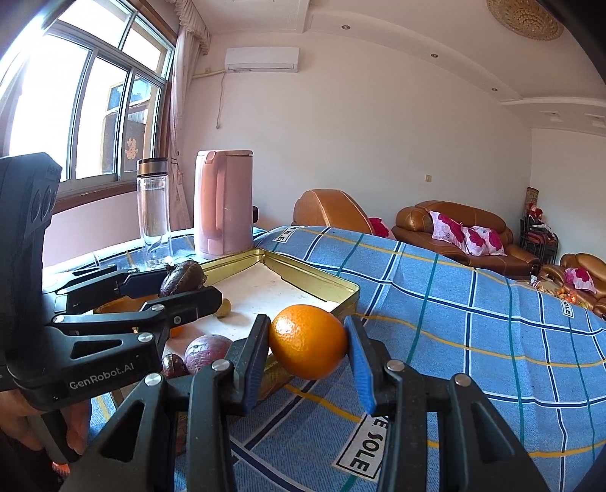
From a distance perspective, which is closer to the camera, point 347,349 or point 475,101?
point 347,349

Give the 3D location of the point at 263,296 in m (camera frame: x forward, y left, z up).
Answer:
(0.327, 0.060, -0.051)

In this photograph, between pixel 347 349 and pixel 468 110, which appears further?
pixel 468 110

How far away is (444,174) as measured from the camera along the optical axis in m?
2.469

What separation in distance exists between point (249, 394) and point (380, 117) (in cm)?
284.6

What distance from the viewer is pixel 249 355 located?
0.083m

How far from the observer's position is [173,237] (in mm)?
508

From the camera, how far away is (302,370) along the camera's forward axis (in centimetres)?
9.5

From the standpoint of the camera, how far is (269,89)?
1.992m

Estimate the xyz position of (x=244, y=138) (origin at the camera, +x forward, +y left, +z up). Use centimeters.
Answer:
(218.6, 66.0, 130.7)

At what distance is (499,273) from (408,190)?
4.820 ft

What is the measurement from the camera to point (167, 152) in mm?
1807

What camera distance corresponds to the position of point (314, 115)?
84.88 inches

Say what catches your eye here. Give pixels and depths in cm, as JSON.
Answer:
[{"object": "orange", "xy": [309, 341], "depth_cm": 9.7}]

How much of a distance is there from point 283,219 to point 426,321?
236.1 centimetres

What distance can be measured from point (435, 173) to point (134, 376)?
3.156 meters

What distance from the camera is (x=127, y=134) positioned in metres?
1.299

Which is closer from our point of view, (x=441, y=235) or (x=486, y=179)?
(x=441, y=235)
